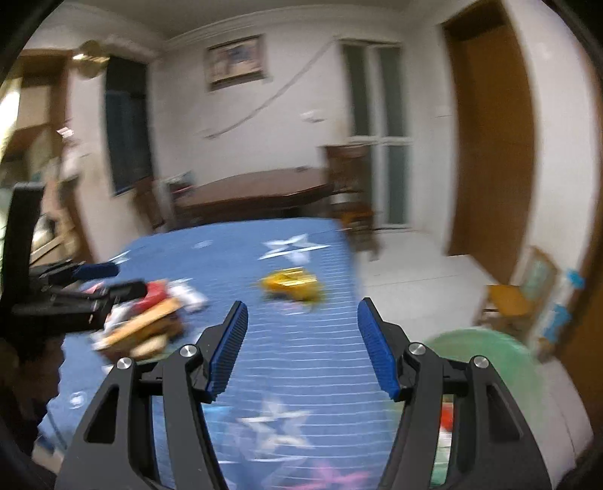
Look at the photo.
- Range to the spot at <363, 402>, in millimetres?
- ~215 mm
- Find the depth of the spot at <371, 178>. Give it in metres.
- ~2.285 m
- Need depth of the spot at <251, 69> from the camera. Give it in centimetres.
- ~172.8 cm
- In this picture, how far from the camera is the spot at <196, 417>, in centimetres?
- ~4.7 cm
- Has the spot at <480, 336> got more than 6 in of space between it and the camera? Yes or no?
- Yes
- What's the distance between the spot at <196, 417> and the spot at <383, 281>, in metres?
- ~1.687 m
